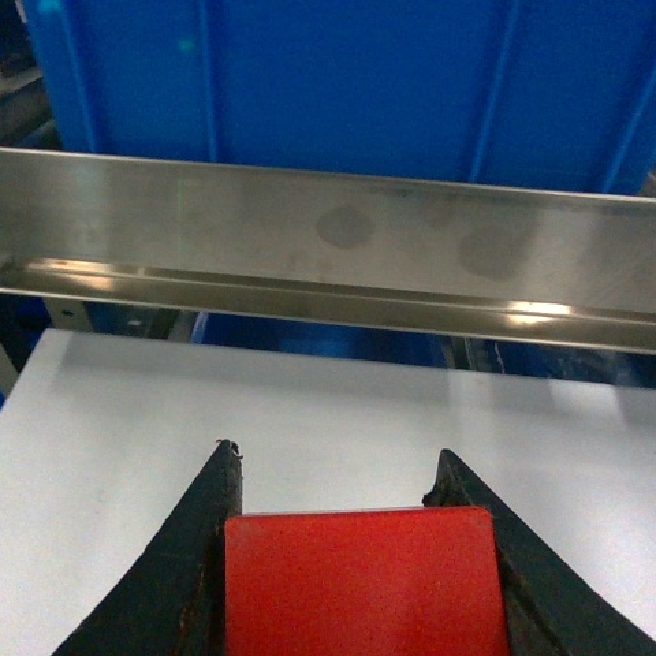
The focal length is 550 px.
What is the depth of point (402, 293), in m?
0.351
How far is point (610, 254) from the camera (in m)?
0.298
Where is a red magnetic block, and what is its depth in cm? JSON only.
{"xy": [383, 581], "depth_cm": 6.5}
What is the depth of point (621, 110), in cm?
26.6
